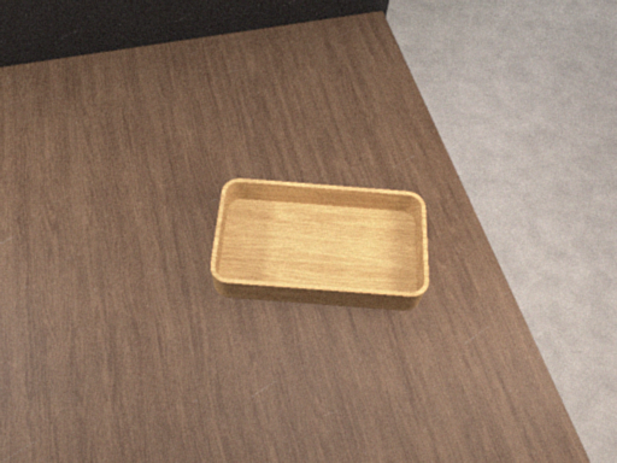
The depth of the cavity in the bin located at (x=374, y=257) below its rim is 5.4 centimetres.
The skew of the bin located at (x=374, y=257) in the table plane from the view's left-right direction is 3°.
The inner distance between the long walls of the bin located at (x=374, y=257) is 18.0 centimetres.
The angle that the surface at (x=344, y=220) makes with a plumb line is 90°.
